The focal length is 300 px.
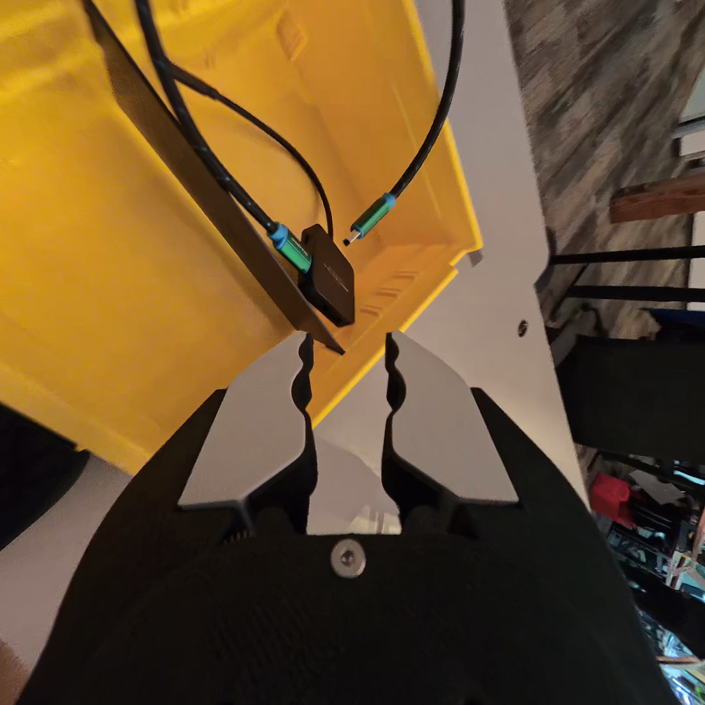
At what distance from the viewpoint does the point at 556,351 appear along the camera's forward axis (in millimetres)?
806

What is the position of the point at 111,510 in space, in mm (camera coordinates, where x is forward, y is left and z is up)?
(62, 50, -33)

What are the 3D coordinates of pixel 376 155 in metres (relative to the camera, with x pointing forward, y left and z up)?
(0.239, -0.019, 0.159)

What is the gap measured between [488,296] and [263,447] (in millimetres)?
447

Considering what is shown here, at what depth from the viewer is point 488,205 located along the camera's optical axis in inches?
15.47

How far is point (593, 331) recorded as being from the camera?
2.50 metres

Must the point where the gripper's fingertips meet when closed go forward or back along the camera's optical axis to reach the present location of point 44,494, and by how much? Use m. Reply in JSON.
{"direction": "forward", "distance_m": 0.041}

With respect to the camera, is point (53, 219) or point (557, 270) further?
point (557, 270)

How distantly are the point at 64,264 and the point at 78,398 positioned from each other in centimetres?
8.3

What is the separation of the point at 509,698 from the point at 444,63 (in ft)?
1.44

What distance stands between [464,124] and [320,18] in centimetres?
21.3

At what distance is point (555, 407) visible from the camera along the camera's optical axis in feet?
2.43

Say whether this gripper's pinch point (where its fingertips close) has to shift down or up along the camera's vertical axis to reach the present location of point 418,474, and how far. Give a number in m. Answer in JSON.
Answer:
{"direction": "down", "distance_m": 0.035}

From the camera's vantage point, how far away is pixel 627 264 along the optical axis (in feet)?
8.82

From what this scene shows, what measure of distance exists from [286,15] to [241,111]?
6.9 cm

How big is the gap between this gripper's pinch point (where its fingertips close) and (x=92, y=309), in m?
0.18

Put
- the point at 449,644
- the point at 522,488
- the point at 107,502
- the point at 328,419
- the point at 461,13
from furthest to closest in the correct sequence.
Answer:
the point at 328,419 > the point at 107,502 > the point at 461,13 > the point at 522,488 > the point at 449,644

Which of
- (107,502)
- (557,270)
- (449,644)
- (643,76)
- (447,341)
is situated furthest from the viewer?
(643,76)

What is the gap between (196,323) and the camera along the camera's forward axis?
229mm

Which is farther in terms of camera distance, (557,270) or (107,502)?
(557,270)

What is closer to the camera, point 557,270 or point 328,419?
point 328,419

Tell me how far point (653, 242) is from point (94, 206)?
4319 millimetres

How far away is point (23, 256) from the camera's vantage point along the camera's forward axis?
6.72 inches

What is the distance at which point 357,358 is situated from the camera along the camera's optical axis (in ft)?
0.69

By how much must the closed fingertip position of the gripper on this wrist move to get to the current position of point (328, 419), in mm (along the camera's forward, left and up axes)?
(175, 25, -79)

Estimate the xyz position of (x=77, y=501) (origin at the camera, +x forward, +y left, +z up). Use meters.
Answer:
(0.212, 0.197, -0.106)

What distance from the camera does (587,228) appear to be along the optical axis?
209.8cm
